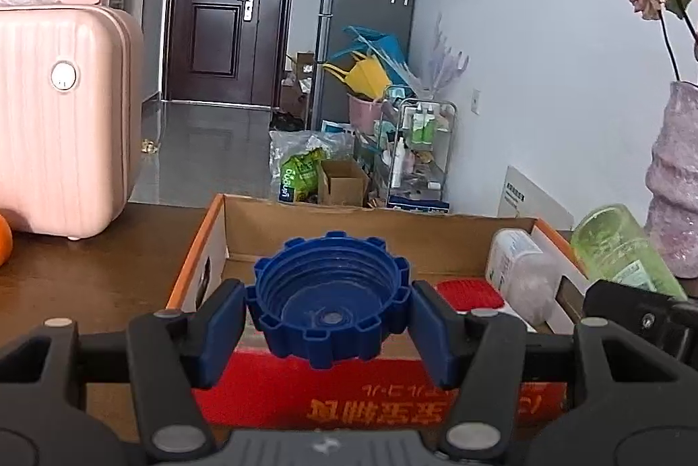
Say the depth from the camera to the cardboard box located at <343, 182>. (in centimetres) Maybe 227.7 centimetres.
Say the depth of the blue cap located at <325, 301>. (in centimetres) Maybe 15.7 centimetres.
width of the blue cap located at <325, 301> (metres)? roughly 0.047 metres
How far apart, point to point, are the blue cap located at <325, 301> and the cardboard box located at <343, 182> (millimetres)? It comes to 2121 millimetres.
